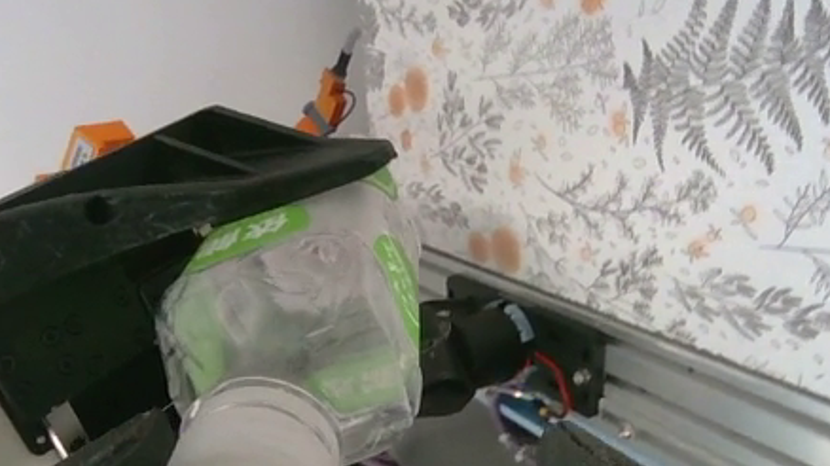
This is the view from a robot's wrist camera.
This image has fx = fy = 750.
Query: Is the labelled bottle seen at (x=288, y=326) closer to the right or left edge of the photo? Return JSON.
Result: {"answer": "left"}
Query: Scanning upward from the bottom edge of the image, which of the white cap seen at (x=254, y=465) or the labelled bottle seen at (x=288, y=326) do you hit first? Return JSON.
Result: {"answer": "the white cap"}
